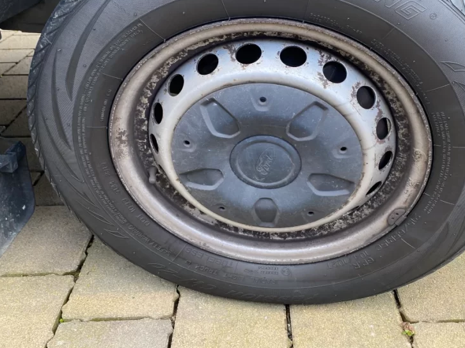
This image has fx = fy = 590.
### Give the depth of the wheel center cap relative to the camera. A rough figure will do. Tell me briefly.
Looks like 31in.

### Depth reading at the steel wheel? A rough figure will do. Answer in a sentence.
It's about 30in away.

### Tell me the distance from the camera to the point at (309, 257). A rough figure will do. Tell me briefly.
Depth: 34in.

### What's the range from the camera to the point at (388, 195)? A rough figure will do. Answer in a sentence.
The camera is 32in from the point at (388, 195).

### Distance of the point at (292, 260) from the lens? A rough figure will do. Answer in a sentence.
It's about 34in away.

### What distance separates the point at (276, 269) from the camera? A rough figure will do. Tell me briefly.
34in or so.

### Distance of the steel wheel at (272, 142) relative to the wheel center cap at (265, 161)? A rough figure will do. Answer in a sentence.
I'd say 1in.

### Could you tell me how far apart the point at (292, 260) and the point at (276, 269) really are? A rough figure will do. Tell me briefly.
Straight line: 1in.

